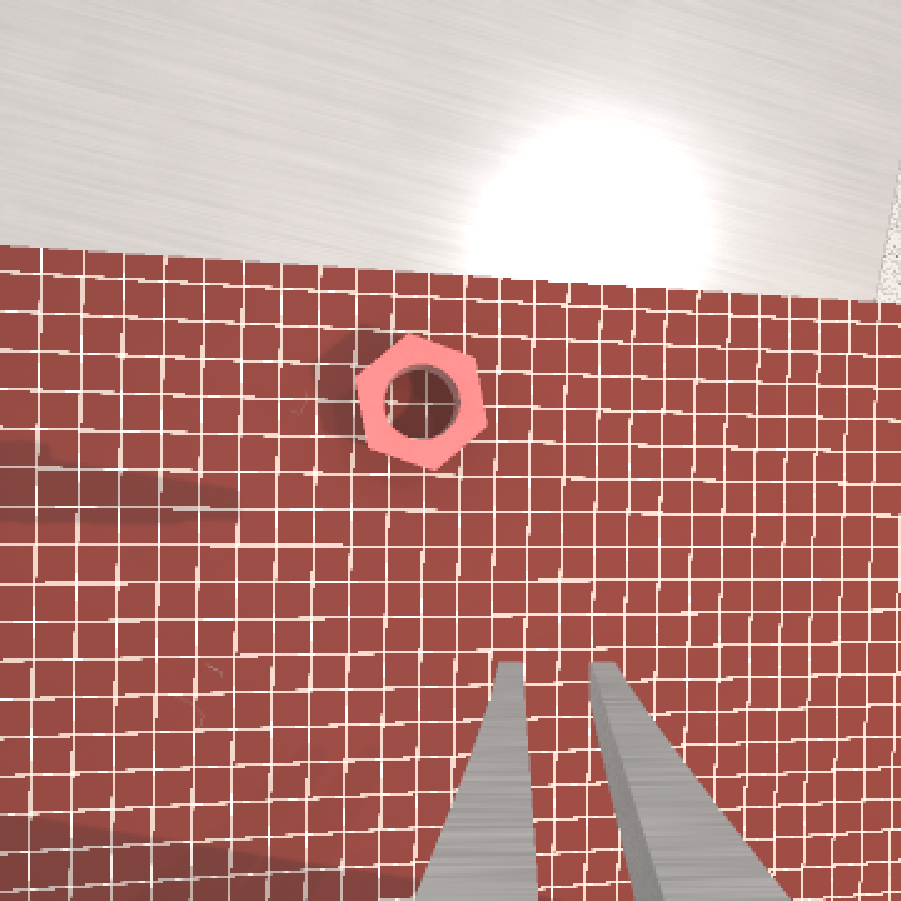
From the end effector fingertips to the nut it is 4.6 inches.
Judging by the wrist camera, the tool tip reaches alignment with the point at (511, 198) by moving up.
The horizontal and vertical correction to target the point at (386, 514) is 2.0 inches to the left and 0.3 inches up.
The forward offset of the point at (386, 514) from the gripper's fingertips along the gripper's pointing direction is 4.3 inches.
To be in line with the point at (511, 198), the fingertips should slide 0.3 inches to the left.
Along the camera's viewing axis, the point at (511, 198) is 10.1 inches out.
